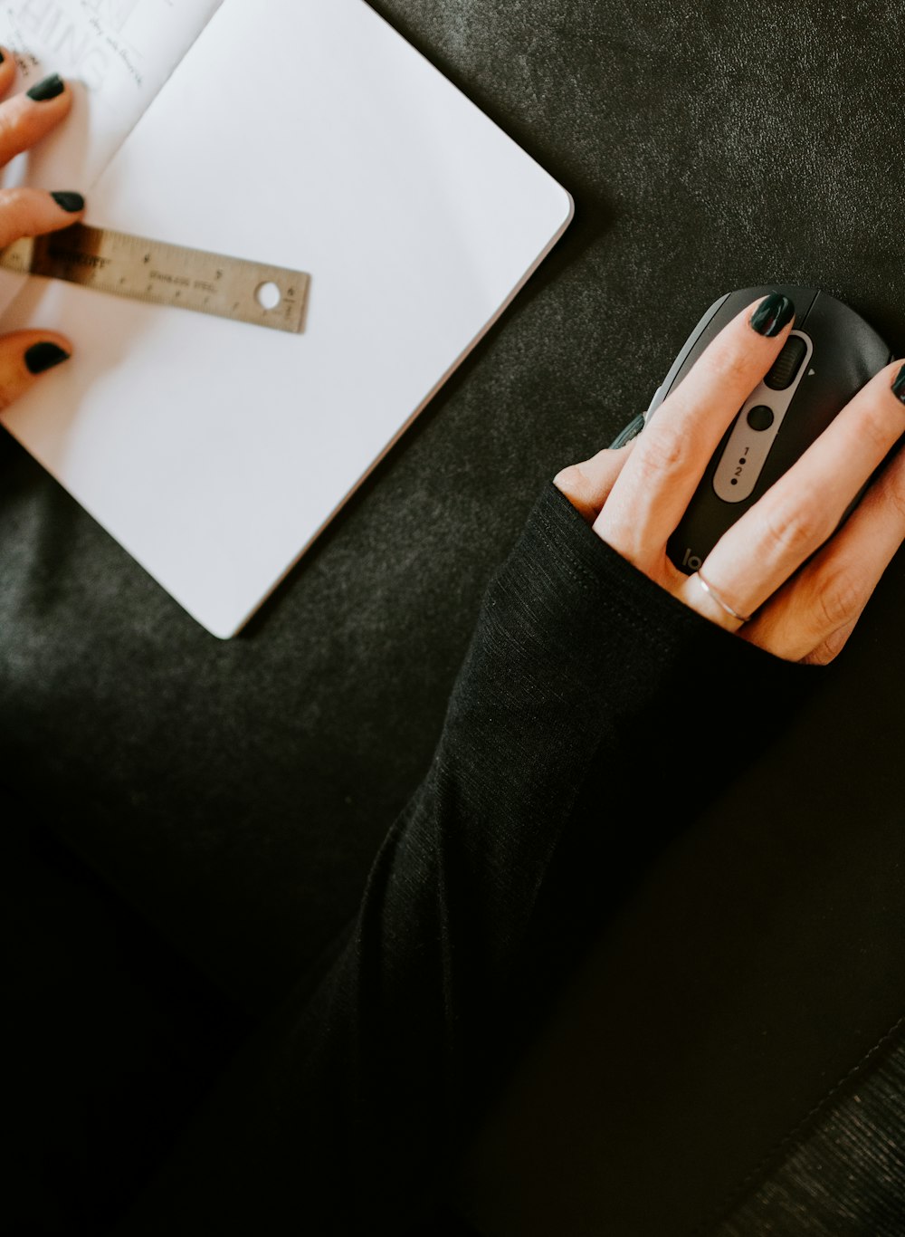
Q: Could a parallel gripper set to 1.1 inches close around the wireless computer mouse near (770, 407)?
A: No.
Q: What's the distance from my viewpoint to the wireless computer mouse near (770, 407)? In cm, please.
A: 30.8
